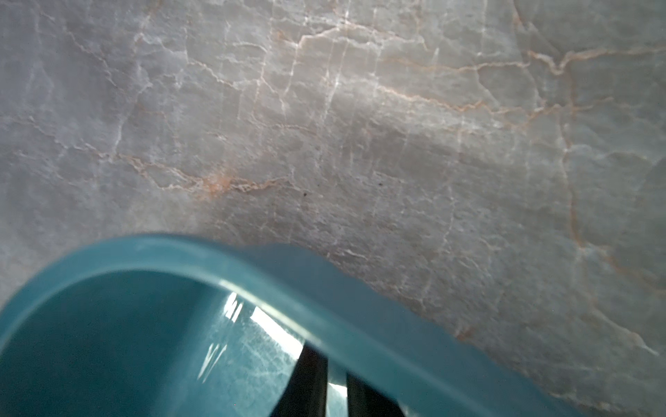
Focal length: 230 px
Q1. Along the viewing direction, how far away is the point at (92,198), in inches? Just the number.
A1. 4.9

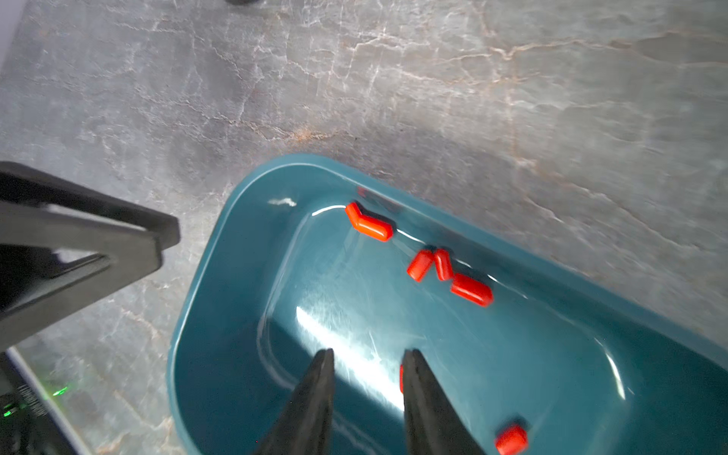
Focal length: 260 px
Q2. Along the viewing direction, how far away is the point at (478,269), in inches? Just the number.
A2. 6.2

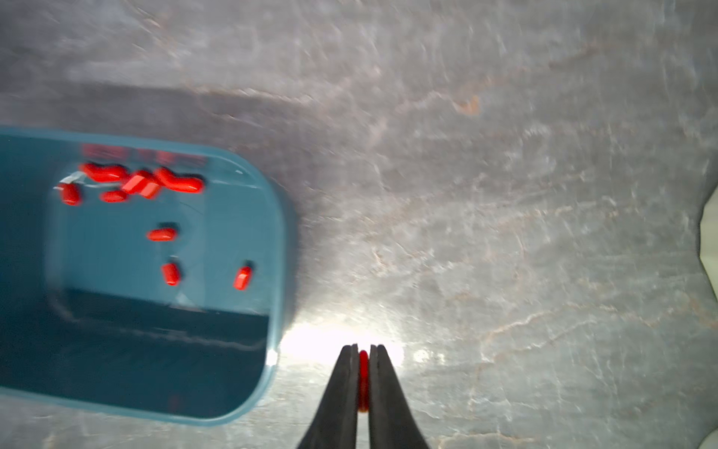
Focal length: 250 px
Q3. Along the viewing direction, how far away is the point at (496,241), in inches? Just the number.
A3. 8.3

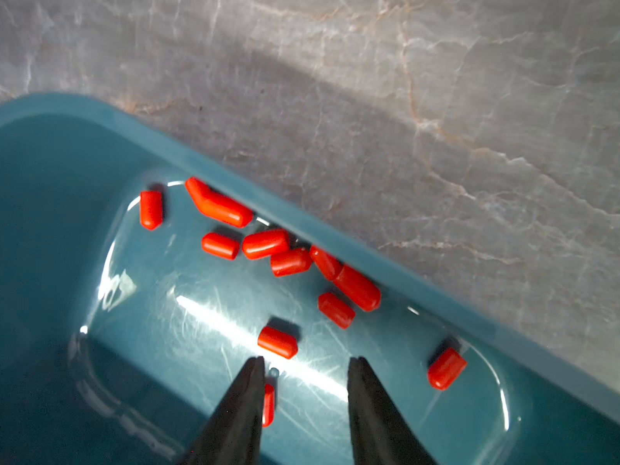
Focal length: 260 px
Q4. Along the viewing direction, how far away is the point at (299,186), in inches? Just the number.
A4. 5.2

